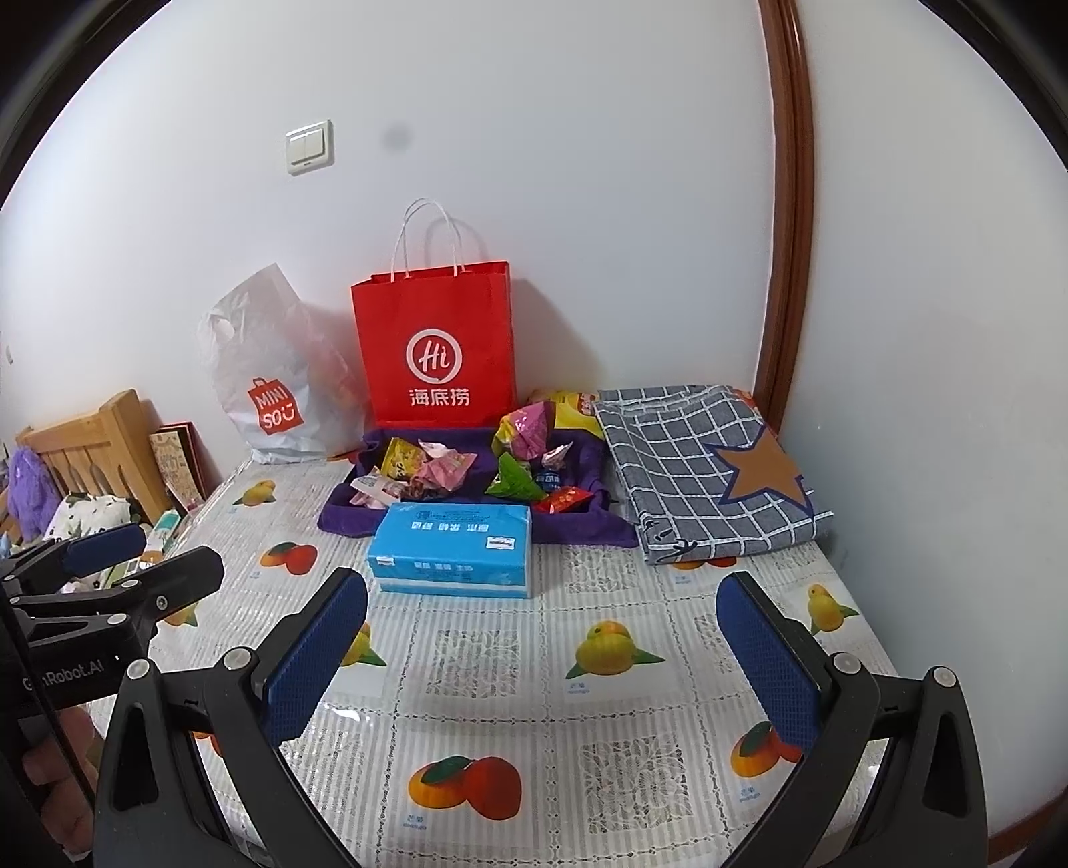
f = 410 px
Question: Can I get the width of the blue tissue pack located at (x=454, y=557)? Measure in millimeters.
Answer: My estimate is 94 mm.

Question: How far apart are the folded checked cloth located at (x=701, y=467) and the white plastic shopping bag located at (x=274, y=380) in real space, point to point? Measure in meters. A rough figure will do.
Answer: Around 0.64 m.

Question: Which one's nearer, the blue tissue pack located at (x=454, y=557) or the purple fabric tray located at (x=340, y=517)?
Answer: It's the blue tissue pack.

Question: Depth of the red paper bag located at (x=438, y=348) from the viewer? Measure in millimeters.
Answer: 559 mm or so.

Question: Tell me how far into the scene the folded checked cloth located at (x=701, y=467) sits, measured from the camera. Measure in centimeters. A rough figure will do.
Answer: About 54 cm.

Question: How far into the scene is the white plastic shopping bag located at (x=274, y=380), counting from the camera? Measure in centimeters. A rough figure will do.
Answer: That's 52 cm.

